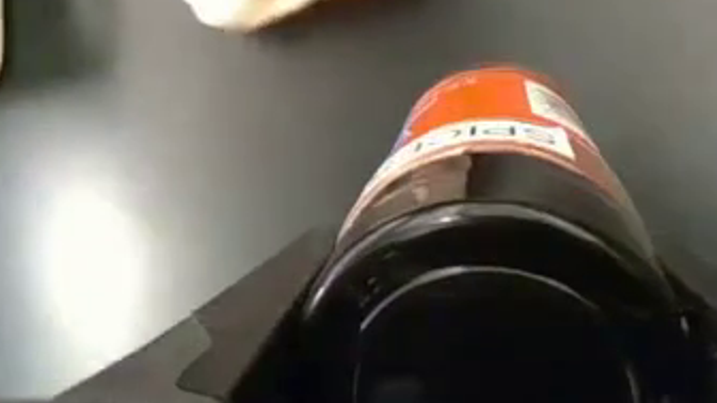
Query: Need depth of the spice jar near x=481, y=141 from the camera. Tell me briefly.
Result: Relative to the camera, the spice jar near x=481, y=141 sits at a depth of 8.9 cm.
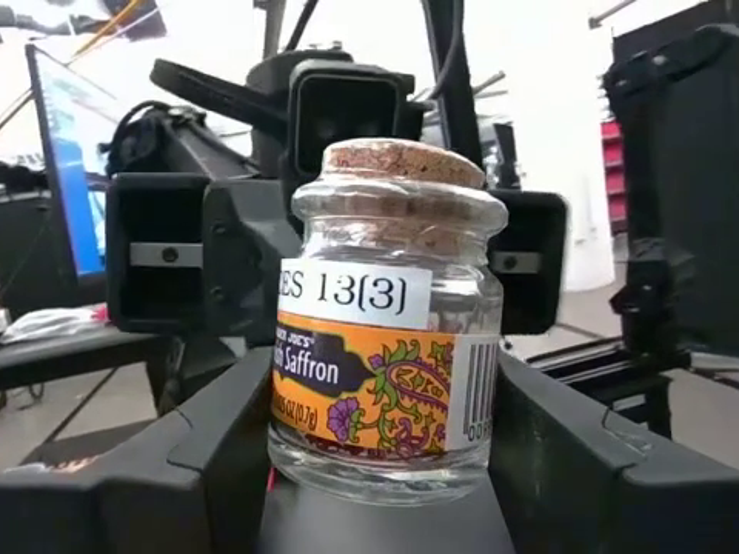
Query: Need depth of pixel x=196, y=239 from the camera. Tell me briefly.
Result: Relative to the camera, pixel x=196, y=239 sits at a depth of 19.3 cm.
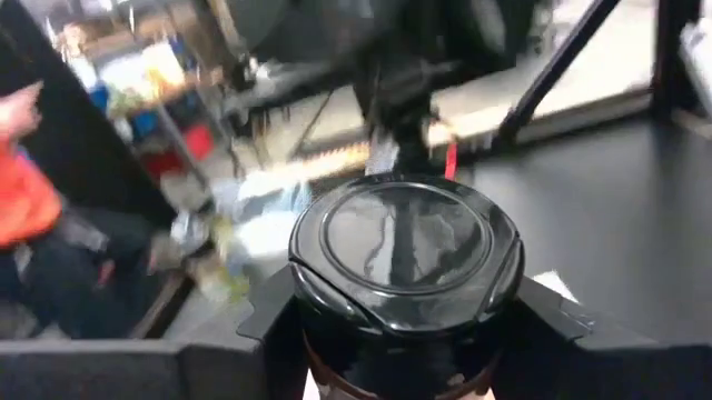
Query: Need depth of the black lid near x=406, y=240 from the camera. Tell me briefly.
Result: Relative to the camera, the black lid near x=406, y=240 sits at a depth of 7.4 cm.
